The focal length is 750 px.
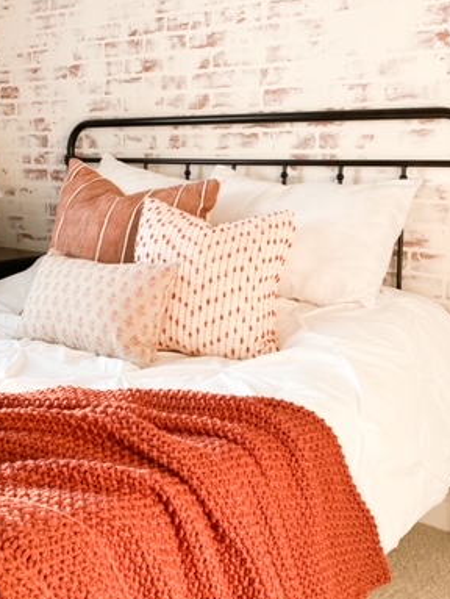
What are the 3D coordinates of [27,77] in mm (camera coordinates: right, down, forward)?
(-838, -938, 3076)

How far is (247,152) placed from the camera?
2.50 meters

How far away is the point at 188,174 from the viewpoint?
8.61ft

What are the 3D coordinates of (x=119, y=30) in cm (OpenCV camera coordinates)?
(-40, -102, 276)

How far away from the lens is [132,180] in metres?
2.42

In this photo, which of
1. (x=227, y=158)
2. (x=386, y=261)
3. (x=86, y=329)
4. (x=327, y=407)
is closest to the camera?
(x=327, y=407)

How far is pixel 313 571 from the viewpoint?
3.94 ft

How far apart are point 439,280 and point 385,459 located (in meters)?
0.83

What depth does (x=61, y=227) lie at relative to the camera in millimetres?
2161

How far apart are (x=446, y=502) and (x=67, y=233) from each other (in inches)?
52.9

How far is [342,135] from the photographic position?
2.31m

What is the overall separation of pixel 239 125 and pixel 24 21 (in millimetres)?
1203

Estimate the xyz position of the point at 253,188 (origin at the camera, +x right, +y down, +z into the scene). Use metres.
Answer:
(0.09, -0.33, 2.25)

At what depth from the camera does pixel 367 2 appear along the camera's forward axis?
2200mm

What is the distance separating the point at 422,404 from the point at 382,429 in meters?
0.25

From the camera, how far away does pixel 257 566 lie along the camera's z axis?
1054mm

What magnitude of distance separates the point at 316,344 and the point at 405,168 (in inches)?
30.0

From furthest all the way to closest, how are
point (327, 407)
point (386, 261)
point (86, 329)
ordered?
1. point (386, 261)
2. point (86, 329)
3. point (327, 407)

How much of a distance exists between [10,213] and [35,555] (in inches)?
103

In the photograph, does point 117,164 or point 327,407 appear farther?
point 117,164

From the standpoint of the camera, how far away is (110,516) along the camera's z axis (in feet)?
2.99

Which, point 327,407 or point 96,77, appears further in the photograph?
point 96,77
